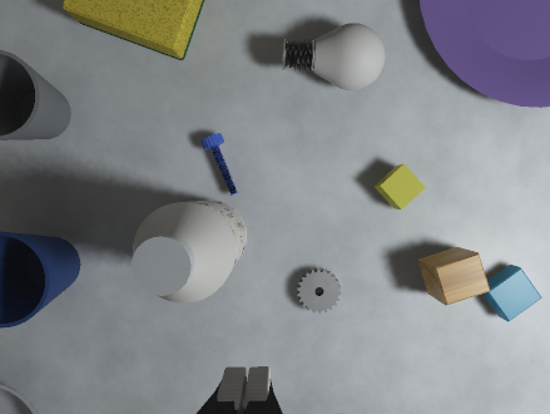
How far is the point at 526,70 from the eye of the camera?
0.434 meters

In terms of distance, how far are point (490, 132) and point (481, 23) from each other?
0.095 meters

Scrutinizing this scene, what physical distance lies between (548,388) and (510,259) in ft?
0.408

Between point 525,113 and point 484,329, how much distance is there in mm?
197

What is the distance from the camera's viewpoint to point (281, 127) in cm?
44.4

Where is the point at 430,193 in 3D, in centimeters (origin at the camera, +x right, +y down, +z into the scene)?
(13.9, -1.2, 44.5)

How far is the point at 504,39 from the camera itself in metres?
0.438

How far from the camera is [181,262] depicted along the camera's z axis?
252mm

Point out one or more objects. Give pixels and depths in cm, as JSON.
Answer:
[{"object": "cup", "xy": [15, 276], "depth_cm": 42.7}, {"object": "bulb", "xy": [340, 55], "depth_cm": 39.4}, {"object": "bottle", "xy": [174, 256], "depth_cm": 25.2}, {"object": "bolt", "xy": [216, 151], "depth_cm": 43.3}, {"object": "gear", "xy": [318, 297], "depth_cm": 43.3}, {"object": "block", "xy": [400, 187], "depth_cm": 41.8}]

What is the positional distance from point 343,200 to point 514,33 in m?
0.208

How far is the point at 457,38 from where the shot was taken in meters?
0.430

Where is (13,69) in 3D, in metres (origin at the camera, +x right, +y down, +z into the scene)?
(-0.204, -0.107, 0.395)

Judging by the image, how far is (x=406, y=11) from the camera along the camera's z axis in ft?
1.449

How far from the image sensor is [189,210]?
302 millimetres

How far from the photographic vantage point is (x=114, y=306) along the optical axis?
448mm
